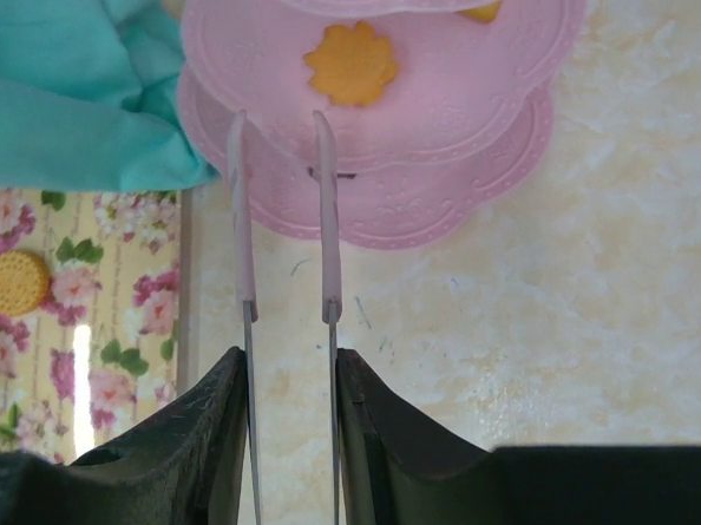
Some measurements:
As seen from the camera, a string stretched from the orange cookie at column 15, row 282 to the gripper would run in which direction, right or left?
A: right B: left
A
Panning a tight window horizontally from the yellow-orange snack at column 352, row 64 toward the orange cookie at column 15, row 282: is that a pan to the right or left?
A: left B: right
A
With only the camera's flash as light, would the orange cookie at column 15, row 282 receive less flash light than the yellow-orange snack at column 352, row 64?
A: yes B: no
A
To put the floral tray at column 35, row 382 dead centre, is aiming the camera a bit more to the right the correct fix?
A: no B: yes
A
Which direction should the yellow-orange snack at column 352, row 64 be pushed, away from the camera or toward the camera, so it ends up the same distance from the lens as the orange cookie at column 15, row 282?
A: toward the camera B: away from the camera
B
If you scatter-plot the objects' pixel coordinates on matplotlib's default y-up axes without inverting them, which of the orange cookie at column 15, row 282 or the yellow-orange snack at column 352, row 64 is plotted lower?
A: the orange cookie B: the yellow-orange snack
B
